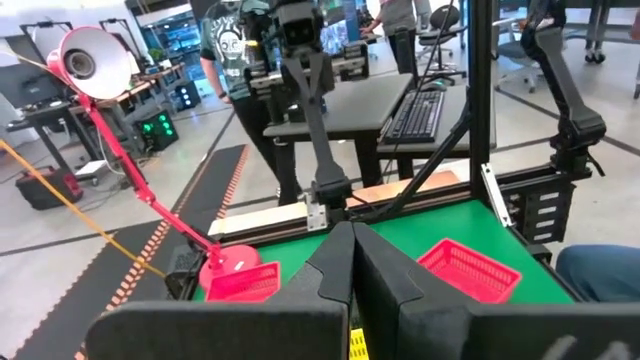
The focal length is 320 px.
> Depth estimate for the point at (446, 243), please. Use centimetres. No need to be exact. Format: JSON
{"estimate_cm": 65}
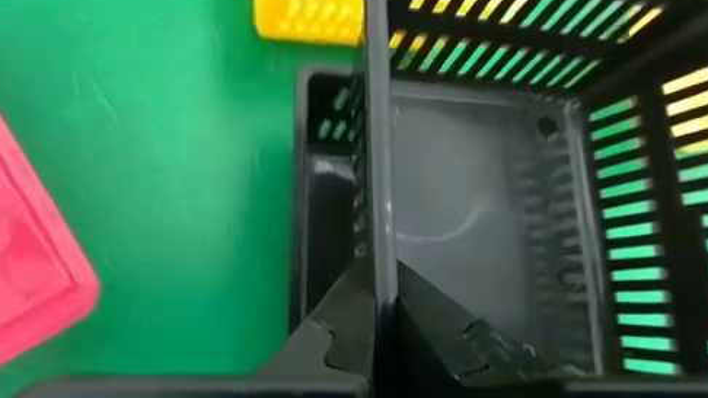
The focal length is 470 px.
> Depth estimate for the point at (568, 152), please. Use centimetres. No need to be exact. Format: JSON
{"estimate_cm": 19}
